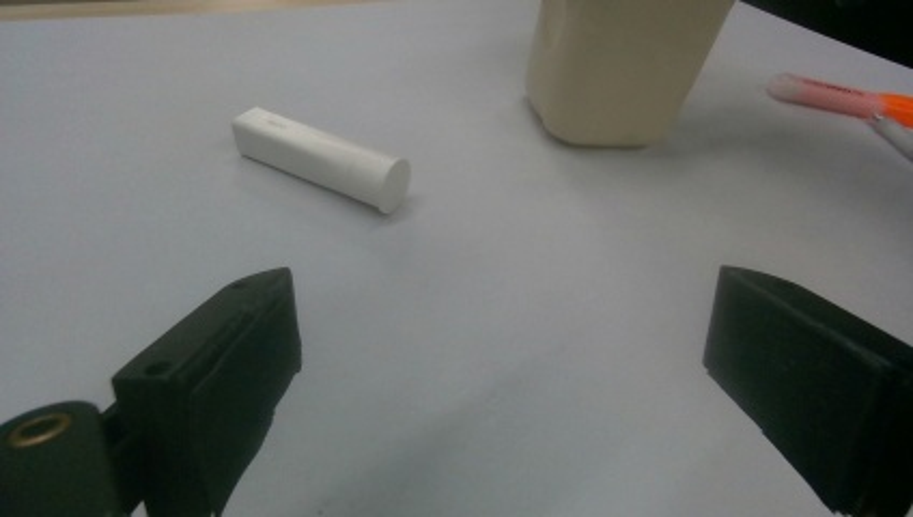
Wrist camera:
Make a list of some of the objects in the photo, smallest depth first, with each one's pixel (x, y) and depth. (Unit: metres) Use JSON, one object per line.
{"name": "beige plastic container", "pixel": [599, 72], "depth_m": 0.245}
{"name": "orange highlighter pen", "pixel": [787, 87], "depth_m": 0.366}

